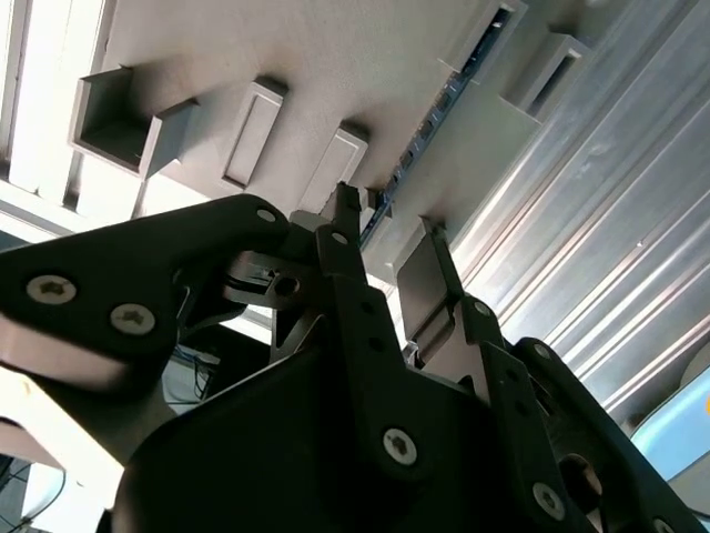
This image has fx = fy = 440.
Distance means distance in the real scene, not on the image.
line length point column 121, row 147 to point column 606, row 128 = 248 mm
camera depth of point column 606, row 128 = 230 mm
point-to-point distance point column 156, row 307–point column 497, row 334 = 86 mm
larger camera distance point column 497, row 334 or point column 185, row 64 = Point column 185, row 64
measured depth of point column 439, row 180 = 242 mm
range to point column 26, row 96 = 234 mm
